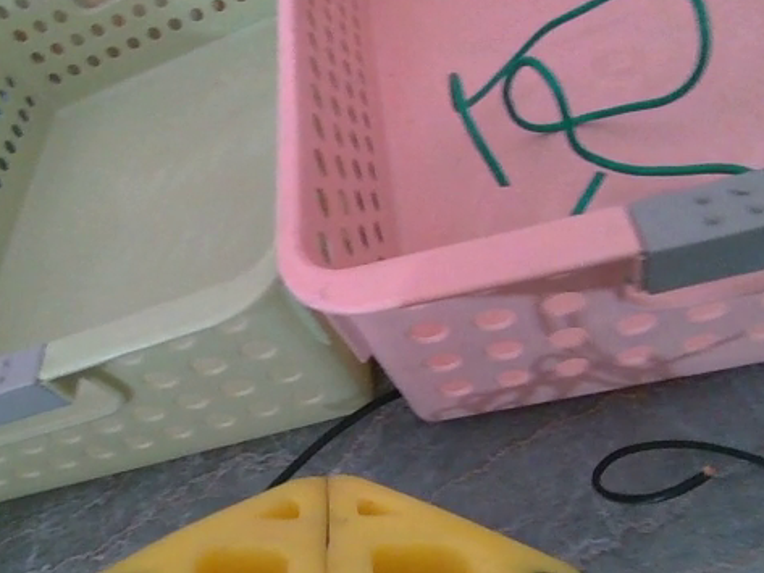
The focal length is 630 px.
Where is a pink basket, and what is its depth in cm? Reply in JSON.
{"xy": [402, 217], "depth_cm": 23.7}
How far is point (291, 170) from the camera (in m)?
0.14
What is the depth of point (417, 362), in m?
0.15
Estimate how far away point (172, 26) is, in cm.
37.7
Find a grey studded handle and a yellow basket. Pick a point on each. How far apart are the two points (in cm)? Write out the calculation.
Grey studded handle: at (758, 220), depth ≈ 9.7 cm
Yellow basket: at (50, 305), depth ≈ 29.1 cm
Gap across the image ≈ 19.7 cm
Depth gap = 29.1 - 9.7 = 19.4 cm
Distance = √(gap across the image² + depth gap²) = √(19.7² + 19.4²) = 27.6 cm
